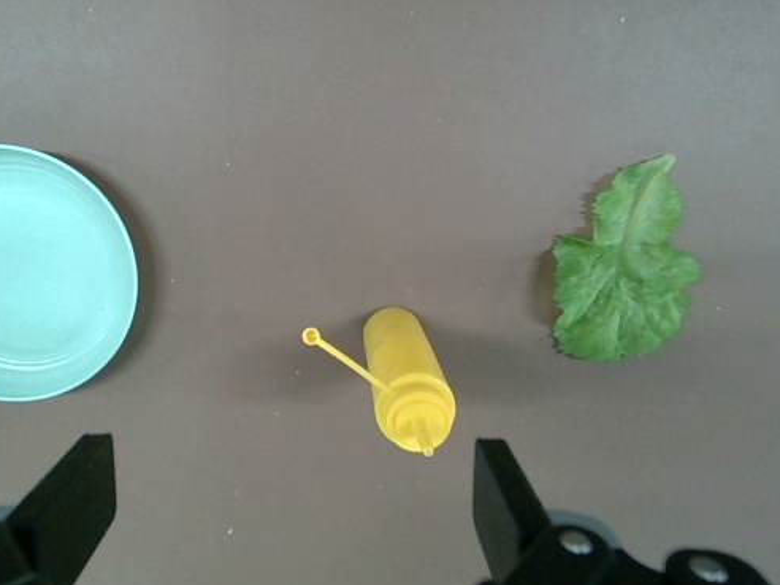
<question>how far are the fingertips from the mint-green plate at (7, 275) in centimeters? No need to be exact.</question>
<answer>40</answer>
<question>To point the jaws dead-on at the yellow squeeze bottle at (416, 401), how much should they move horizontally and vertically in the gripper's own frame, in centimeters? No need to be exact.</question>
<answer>right 6; down 6</answer>
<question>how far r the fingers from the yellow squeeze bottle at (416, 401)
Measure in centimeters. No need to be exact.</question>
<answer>20</answer>
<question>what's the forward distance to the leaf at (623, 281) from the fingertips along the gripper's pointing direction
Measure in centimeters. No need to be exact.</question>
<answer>31</answer>
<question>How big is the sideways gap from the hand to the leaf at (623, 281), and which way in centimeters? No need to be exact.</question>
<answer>right 23</answer>
